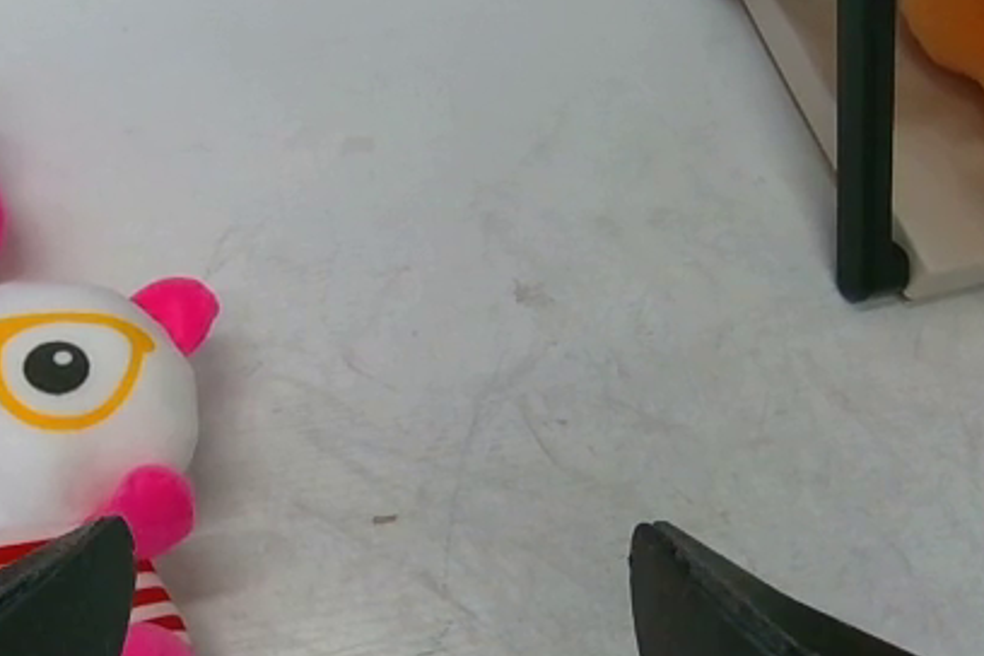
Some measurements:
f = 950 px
[request] Guess how far the stuffed toy @ (39, 413) is from the lens. Use a full sentence.
[reply] Relative to the camera, the stuffed toy @ (39, 413) sits at a depth of 32.6 centimeters.
[request] Could you tell me how far to the left or right the stuffed toy @ (39, 413) is from the fingers? Use a full sentence.
[reply] Taken left-right from the claw, the stuffed toy @ (39, 413) is located 12.7 centimeters to the left.
